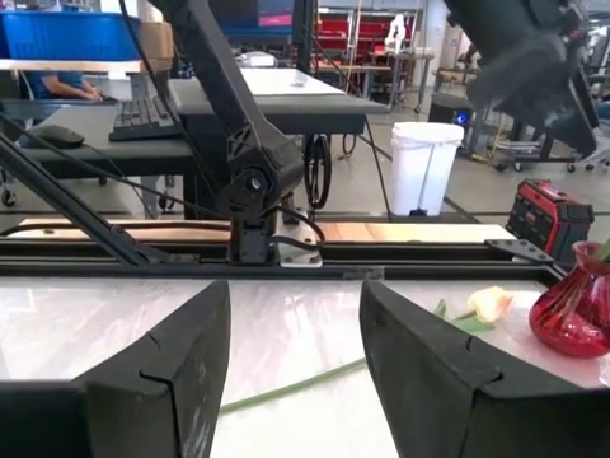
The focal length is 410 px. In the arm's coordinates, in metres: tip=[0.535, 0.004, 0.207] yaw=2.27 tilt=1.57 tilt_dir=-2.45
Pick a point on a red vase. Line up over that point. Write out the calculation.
Red vase: at (573, 313)
Going straight down, the gripper lands: below the image
Error right in the image ≈ 0.290 m
Error up in the image ≈ 0.238 m
Image right, in the arm's axes = (cos(yaw), sin(yaw)) = (cos(2.27), sin(2.27)) = (-0.644, 0.765)
Image up, in the arm's axes = (-sin(yaw), cos(yaw)) = (-0.765, -0.644)
Move = error right × image right + error up × image up = 0.290 × (-0.644, 0.765) + 0.238 × (-0.765, -0.644) = (-0.369, 0.069) m
Target = tip + move = (0.535, 0.004) + (-0.369, 0.069) = (0.166, 0.073) m
Length of the move = √((-0.369)² + 0.069²) = 0.375 m
Lined up before moving (within 0.02 m)? 0.375 ≥ 0.02, so no
